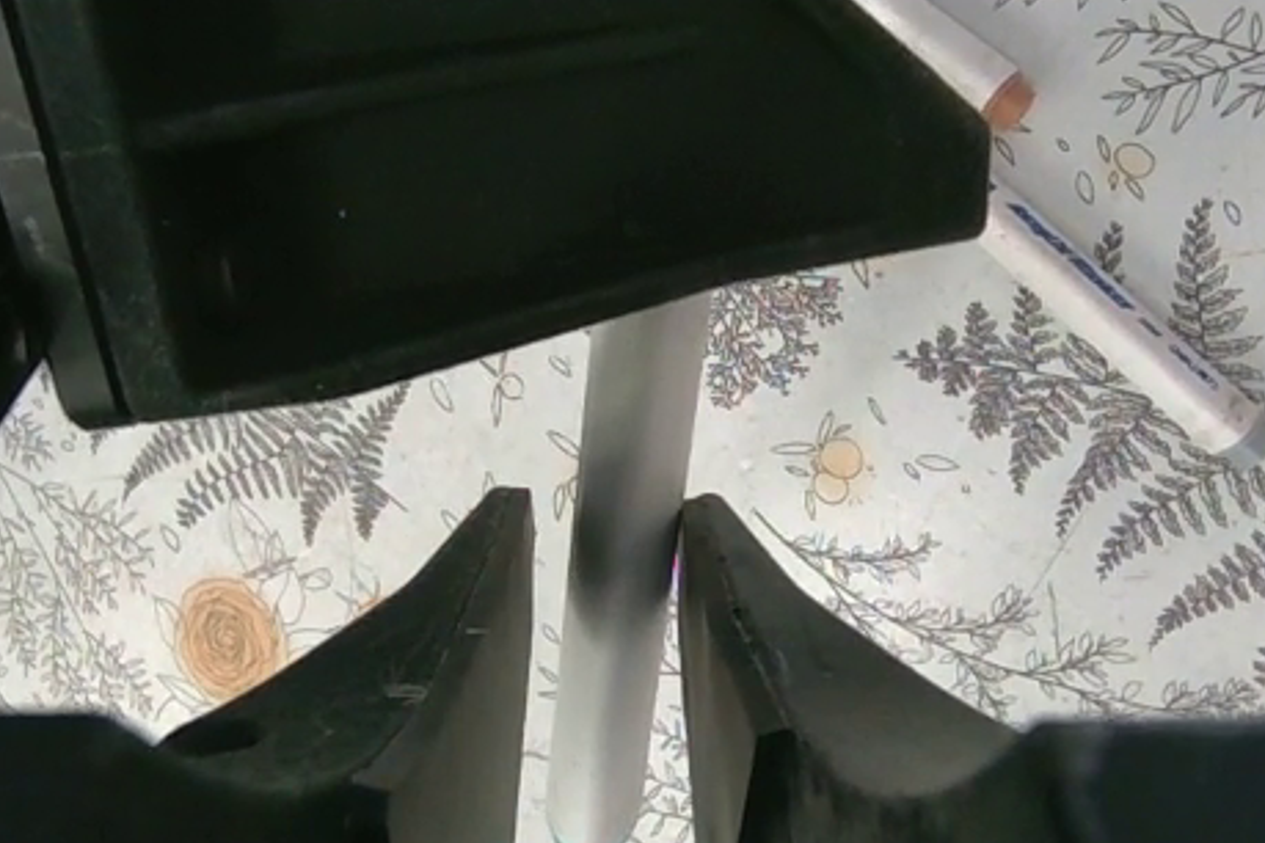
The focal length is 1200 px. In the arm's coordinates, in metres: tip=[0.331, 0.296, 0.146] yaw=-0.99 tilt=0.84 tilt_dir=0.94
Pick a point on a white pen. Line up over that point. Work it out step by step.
White pen: pixel (646, 362)
Where the gripper would land: (605, 515)
Gap right in the picture ≈ 0.009 m
Gap up in the picture ≈ 0.021 m
Picture right, in the arm's axes = (cos(yaw), sin(yaw)) = (cos(-0.99), sin(-0.99)) = (0.549, -0.836)
Picture up, in the arm's axes = (-sin(yaw), cos(yaw)) = (0.836, 0.549)
Move = gap right × picture right + gap up × picture up = 0.009 × (0.549, -0.836) + 0.021 × (0.836, 0.549) = (0.022, 0.004) m
New position = tip + move = (0.331, 0.296) + (0.022, 0.004) = (0.353, 0.300) m
Distance to move = √(0.022² + 0.004²) = 0.022 m
Lined up before moving (within 0.02 m)? 0.022 ≥ 0.02, so no
